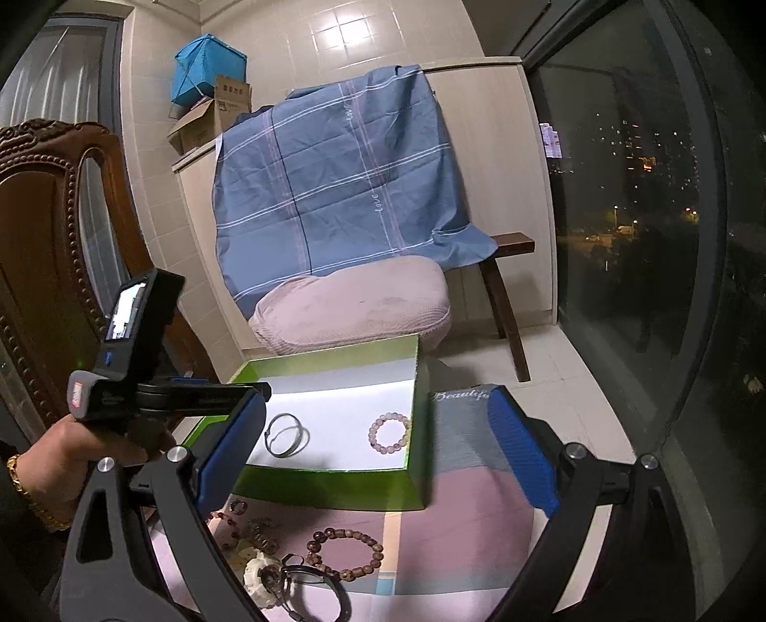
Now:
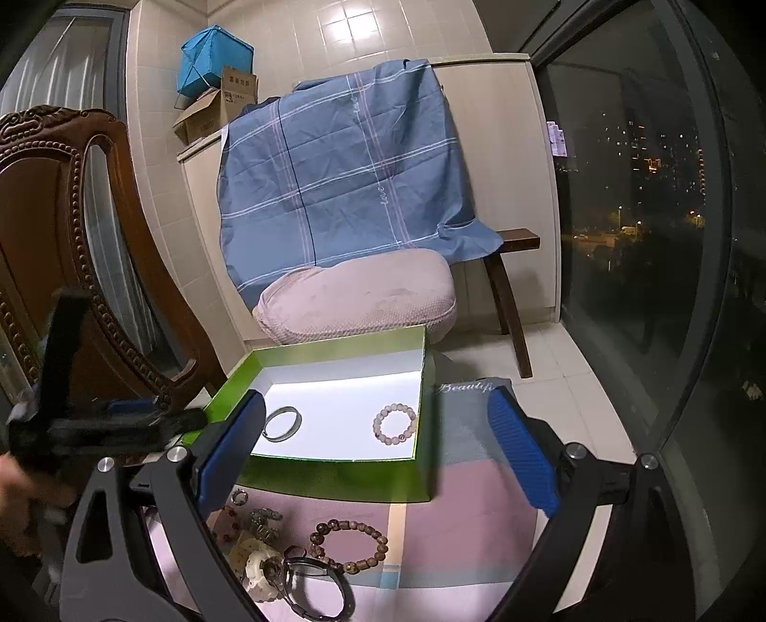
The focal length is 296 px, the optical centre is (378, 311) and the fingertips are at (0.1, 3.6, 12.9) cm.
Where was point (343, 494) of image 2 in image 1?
[339, 504]
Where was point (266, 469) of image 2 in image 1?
[264, 479]
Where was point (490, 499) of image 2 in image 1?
[483, 505]
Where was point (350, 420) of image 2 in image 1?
[346, 430]
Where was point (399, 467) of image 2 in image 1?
[393, 477]
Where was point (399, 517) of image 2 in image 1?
[394, 525]
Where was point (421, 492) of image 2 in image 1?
[415, 500]
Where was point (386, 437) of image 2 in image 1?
[381, 446]
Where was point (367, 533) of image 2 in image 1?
[362, 541]
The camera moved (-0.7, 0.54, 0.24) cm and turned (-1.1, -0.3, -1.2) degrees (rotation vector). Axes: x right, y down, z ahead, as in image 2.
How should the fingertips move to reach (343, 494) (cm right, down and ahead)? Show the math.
Match in image 1: (339, 504)
Lens distortion: too large to triangulate
Estimated depth ~ 23.4 cm
Right of the camera ~ -3.2 cm
Down from the camera ~ 17.0 cm
From the fingertips = (right, down, depth) - fingertips = (-3.2, 17.0, 23.4) - (0.1, 3.6, 12.9) = (-3.3, 13.4, 10.5) cm
Between the fingers? no
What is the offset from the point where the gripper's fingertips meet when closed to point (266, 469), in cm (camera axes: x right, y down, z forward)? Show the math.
Match in image 1: (264, 479)
Lens distortion: too large to triangulate
Estimated depth ~ 23.7 cm
Right of the camera ~ -10.6 cm
Down from the camera ~ 15.1 cm
From the fingertips = (right, down, depth) - fingertips = (-10.6, 15.1, 23.7) - (0.1, 3.6, 12.9) = (-10.7, 11.5, 10.8) cm
Between the fingers? no
